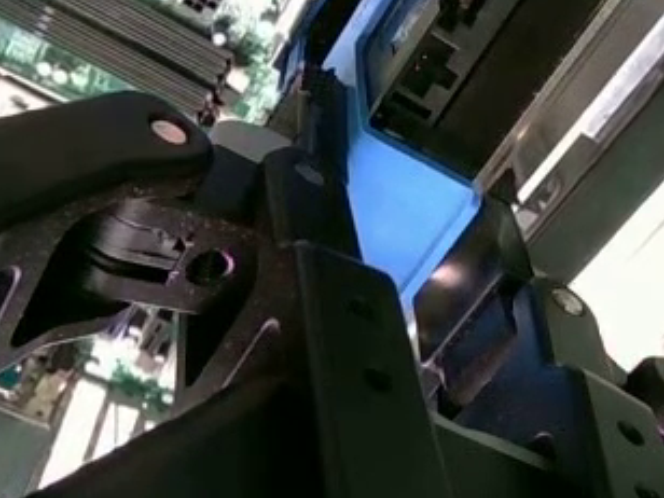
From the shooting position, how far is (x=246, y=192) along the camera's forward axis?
0.376 ft

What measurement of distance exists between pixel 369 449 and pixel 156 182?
0.04 m

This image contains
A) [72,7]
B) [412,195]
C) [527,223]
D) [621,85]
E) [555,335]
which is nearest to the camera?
[555,335]

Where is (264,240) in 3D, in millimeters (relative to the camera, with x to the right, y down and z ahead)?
(-8, -1, 105)

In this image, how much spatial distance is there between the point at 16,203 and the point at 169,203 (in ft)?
0.08

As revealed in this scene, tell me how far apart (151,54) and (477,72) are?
25.4cm

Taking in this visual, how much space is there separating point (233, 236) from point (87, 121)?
2.3cm

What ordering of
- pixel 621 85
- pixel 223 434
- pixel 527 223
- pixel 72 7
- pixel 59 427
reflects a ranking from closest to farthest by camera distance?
1. pixel 223 434
2. pixel 621 85
3. pixel 527 223
4. pixel 72 7
5. pixel 59 427

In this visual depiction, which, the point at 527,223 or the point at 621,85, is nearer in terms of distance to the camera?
the point at 621,85

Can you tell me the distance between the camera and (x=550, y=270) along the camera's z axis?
0.24 metres

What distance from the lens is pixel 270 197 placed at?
0.356 feet

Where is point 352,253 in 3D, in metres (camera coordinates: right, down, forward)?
(0.003, 0.000, 0.107)

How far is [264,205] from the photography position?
4.30 inches

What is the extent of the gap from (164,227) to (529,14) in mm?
73

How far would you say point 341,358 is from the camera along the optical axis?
0.271 ft

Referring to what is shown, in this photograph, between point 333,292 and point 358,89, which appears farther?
point 358,89

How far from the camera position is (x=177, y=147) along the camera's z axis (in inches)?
4.13

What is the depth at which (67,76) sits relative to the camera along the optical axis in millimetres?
377

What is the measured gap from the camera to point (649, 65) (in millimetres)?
211

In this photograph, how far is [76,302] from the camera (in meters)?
0.10

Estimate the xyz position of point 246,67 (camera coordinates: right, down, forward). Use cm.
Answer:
(-3.8, -8.0, 37.5)
